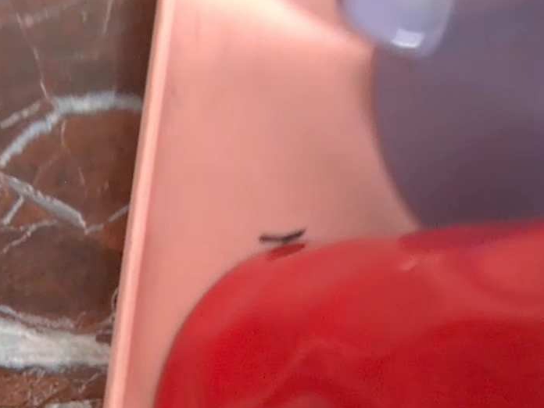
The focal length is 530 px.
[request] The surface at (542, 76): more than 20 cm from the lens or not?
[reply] no
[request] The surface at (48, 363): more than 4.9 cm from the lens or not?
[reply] yes
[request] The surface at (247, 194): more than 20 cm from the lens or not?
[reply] no
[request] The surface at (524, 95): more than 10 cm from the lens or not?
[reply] yes
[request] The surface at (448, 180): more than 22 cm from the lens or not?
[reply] no
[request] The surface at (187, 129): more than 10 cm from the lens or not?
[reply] yes
